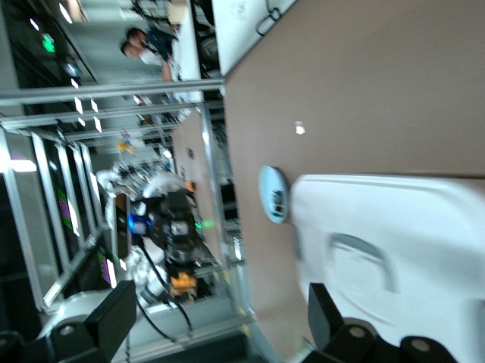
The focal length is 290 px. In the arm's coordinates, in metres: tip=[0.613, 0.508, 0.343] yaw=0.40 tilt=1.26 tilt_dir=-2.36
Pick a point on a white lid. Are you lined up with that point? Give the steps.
White lid: pixel (394, 227)
Spot straight below the gripper: (451, 225)
Gap right in the image ~ -0.053 m
Gap up in the image ~ -0.040 m
Image right, in the arm's axes = (cos(yaw), sin(yaw)) = (cos(0.40), sin(0.40)) = (0.921, 0.389)
Image up, in the arm's axes = (-sin(yaw), cos(yaw)) = (-0.389, 0.921)
Move = gap right * image right + gap up * image up = -0.053 * (0.921, 0.389) + (-0.040) * (-0.389, 0.921) = (-0.033, -0.057) m
Target = tip + move = (0.613, 0.508) + (-0.033, -0.057) = (0.580, 0.451) m
Distance to move = sqrt((-0.033)**2 + (-0.057)**2) = 0.066 m
Lined up (within 0.02 m)? 0.066 >= 0.02, so no
